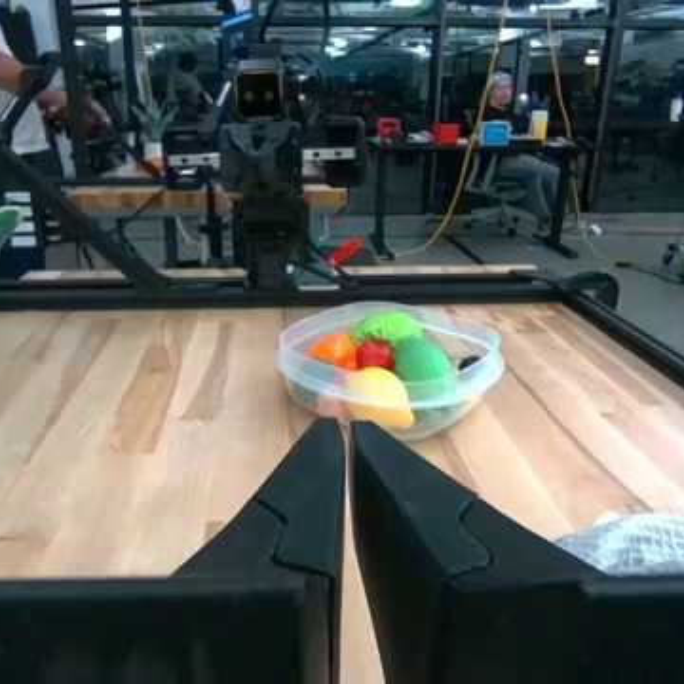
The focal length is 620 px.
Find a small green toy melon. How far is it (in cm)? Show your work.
Pixel: (390, 325)
Opposite edges: (354, 329), (420, 329)
Span in the image = 420 - 354 = 66 px
True span ≈ 5.7 cm
Depth = focal length · true span / span in the image = 620 · 5.7 / 66 = 53.5 cm
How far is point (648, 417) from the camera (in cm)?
49.2
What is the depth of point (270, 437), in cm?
46.4
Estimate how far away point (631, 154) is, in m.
4.48
